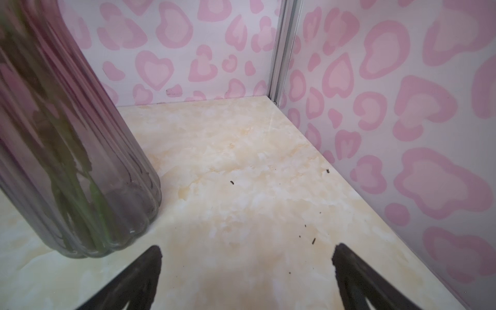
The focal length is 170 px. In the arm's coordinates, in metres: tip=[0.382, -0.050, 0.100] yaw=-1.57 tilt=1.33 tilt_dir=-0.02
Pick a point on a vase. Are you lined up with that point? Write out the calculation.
Vase: pixel (80, 182)
Spot straight below the gripper: (237, 300)
Error right in the image: about -0.115 m
Error up in the image: about 0.043 m
Image right, in the arm's axes = (cos(yaw), sin(yaw)) = (cos(-1.57), sin(-1.57)) = (0.001, -1.000)
Image up, in the arm's axes = (-sin(yaw), cos(yaw)) = (1.000, 0.001)
Move = error right * image right + error up * image up = -0.115 * (0.001, -1.000) + 0.043 * (1.000, 0.001) = (0.043, 0.115) m
Target = tip + move = (0.382, -0.050) + (0.043, 0.115) = (0.425, 0.065) m
Distance to move = sqrt(0.043^2 + 0.115^2) = 0.123 m
Lined up (within 0.02 m)? 0.123 >= 0.02, so no
